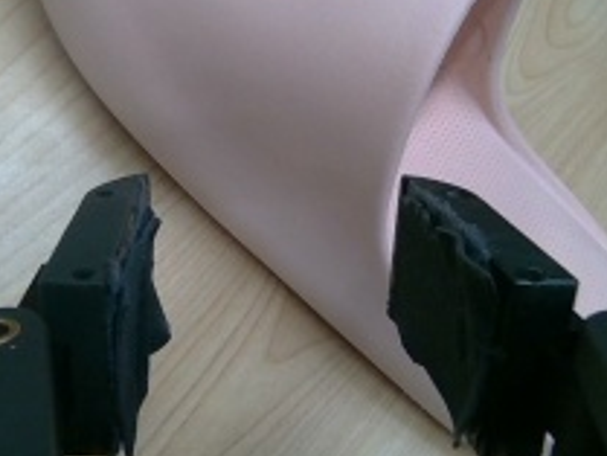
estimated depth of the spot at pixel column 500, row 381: 8.4 centimetres.
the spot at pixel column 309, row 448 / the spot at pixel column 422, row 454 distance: 3.8 centimetres.
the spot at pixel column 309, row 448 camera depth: 17.7 centimetres.
